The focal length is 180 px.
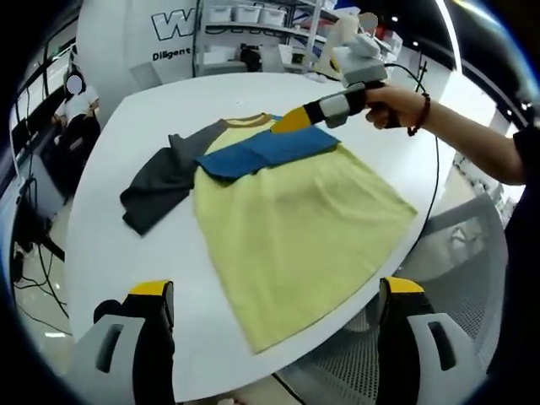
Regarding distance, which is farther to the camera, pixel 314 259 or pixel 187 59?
pixel 187 59

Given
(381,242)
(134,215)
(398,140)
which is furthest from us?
(398,140)

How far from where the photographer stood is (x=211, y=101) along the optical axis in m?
0.50

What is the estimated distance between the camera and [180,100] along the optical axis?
503mm

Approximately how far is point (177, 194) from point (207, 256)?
108 mm

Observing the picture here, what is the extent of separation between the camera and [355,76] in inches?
6.85

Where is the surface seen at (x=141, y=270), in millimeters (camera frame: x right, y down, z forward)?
(-163, 83, 163)

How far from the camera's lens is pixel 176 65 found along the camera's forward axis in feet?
5.28

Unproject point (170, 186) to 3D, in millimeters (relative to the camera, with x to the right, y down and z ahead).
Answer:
(-160, -25, 242)

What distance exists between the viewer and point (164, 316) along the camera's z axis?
64 mm

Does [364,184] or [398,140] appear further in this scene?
[398,140]

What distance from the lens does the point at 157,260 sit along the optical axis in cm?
17.7

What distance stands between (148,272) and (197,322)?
0.08 meters

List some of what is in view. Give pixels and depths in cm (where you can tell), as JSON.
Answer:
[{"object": "mesh chair", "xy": [456, 278]}, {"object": "yellow T-shirt", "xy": [295, 224], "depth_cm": 23.9}, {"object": "round white table", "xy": [126, 278]}, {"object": "brown collar", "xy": [253, 119], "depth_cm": 41.6}, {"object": "grey sleeve", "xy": [156, 181], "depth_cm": 23.9}]

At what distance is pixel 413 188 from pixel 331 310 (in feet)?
1.22

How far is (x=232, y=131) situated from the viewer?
0.37 m

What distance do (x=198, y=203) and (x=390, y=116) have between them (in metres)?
0.30

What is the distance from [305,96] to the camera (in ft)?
2.15
